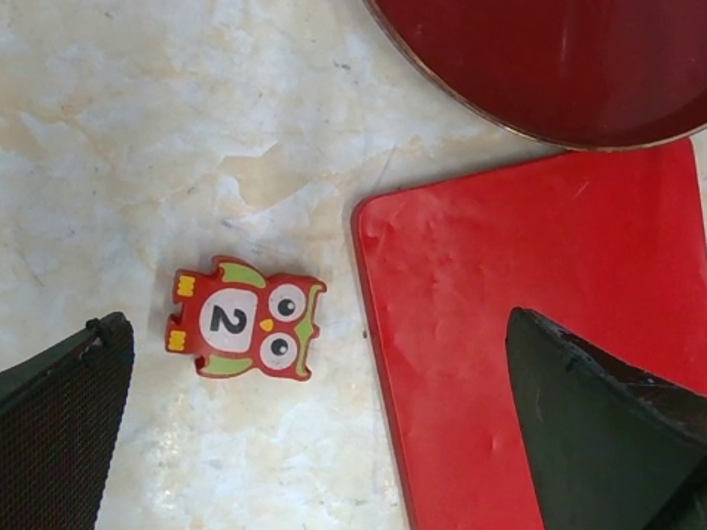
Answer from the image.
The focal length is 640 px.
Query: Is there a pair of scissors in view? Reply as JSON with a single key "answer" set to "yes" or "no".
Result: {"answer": "no"}
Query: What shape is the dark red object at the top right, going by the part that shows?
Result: It looks round, with a curved rim.
Query: distance camera the point at column 9, row 447
Result: 3.4 in.
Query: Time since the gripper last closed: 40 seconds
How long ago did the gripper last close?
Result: 40 seconds ago
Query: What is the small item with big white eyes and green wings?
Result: It is a small owl-shaped piece, like a toy.
Query: I'd like the distance from the camera to the small red owl tile near column 245, row 319.
Result: 11.6 in.
Query: Is the spot near column 569, row 21 out past 8.9 in from the camera? Return a boolean.
Result: True
